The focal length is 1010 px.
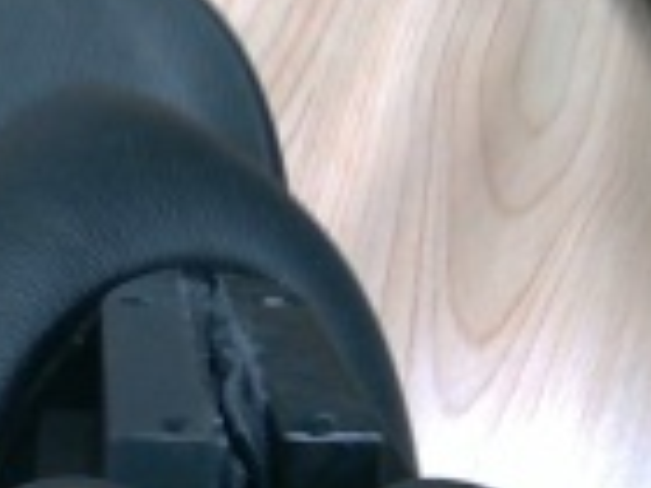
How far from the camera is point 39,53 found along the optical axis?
16.7 cm

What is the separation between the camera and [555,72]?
9.14 inches

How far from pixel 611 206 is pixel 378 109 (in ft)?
0.171

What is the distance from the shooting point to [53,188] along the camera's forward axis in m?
0.096

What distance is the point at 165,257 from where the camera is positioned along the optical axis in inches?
3.88

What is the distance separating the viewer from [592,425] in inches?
7.77

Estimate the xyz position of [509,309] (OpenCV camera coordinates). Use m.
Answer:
(0.033, 0.013, 0.201)

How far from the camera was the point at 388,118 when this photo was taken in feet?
0.684

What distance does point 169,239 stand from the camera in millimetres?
99

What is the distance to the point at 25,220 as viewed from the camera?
0.093m

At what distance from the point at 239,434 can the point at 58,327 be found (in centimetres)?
2.0

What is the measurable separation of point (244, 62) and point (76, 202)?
0.104 meters

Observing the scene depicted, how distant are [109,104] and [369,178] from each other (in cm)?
9.7

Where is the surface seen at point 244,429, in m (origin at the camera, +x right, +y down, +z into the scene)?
(-0.007, 0.015, 0.083)

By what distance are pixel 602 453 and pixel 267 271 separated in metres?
0.113

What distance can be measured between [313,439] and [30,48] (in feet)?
0.364

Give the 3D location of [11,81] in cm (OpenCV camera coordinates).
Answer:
(-5.2, -2.7, 16.4)

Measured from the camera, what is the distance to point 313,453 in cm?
7.9
